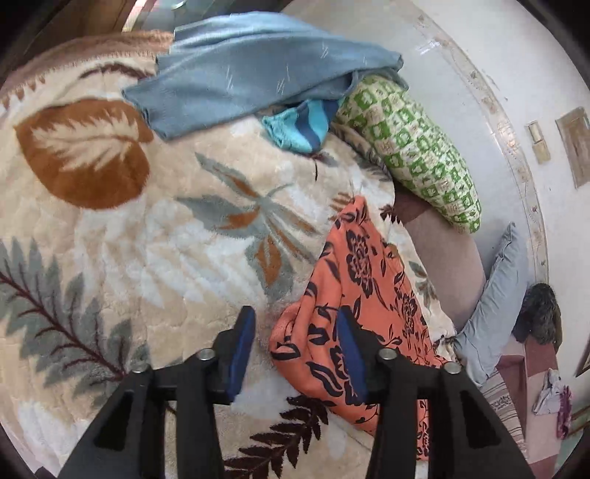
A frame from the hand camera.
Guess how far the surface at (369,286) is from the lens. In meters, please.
Estimated at 0.263 m.
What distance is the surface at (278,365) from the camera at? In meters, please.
Approximately 0.141 m.
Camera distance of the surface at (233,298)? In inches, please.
5.8 in from the camera.
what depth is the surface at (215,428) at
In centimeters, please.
It's 4.8 cm away.
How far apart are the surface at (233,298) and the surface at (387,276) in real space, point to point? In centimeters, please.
25.1 cm or so.
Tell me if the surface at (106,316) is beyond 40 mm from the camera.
Yes.
